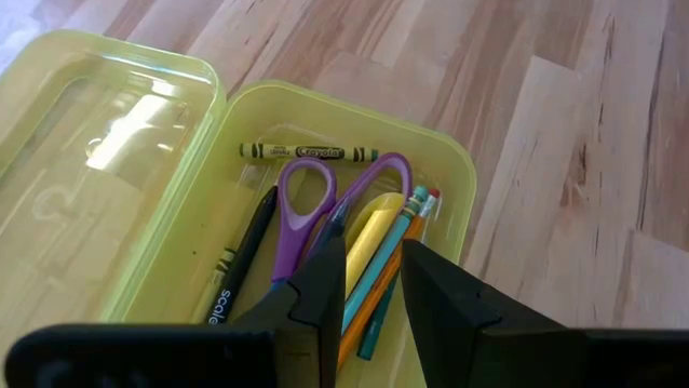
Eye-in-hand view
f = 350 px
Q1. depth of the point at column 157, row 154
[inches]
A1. 8.6

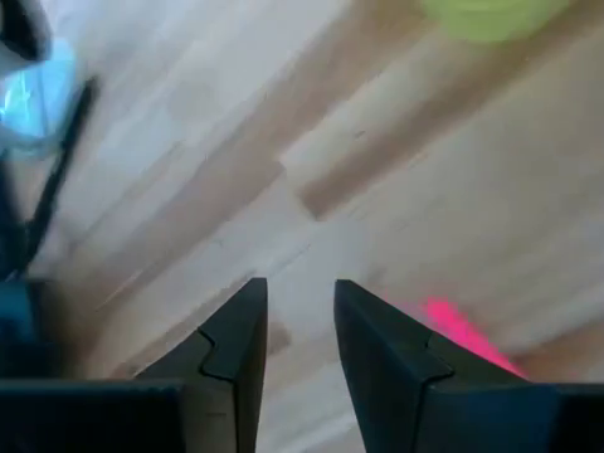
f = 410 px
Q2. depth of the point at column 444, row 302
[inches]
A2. 6.5

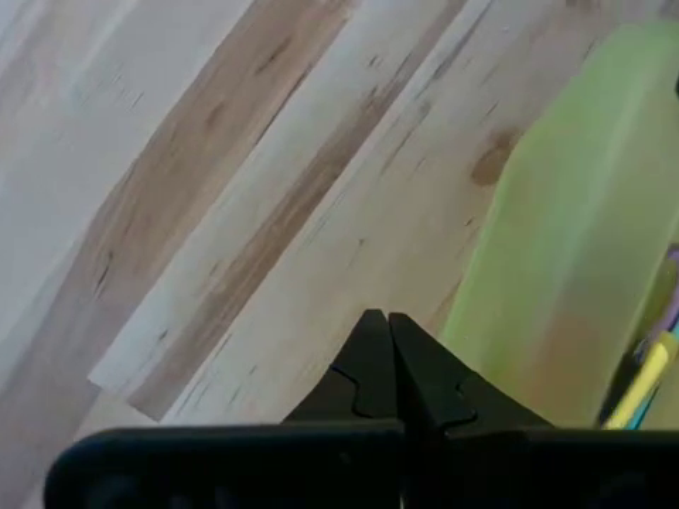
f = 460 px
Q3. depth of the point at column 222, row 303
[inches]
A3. 9.6

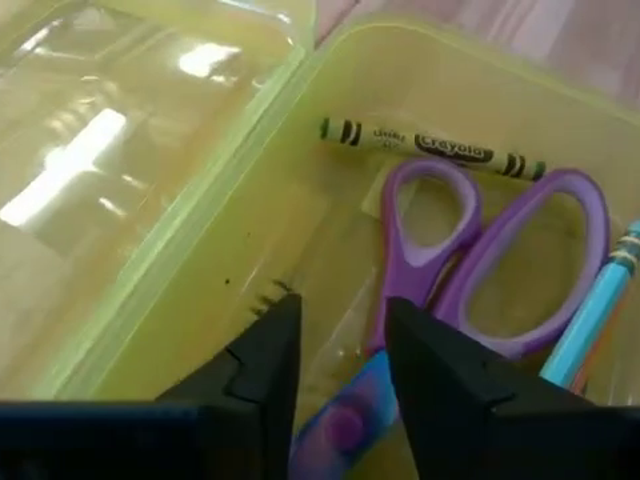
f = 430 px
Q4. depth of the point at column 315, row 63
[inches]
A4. 5.3

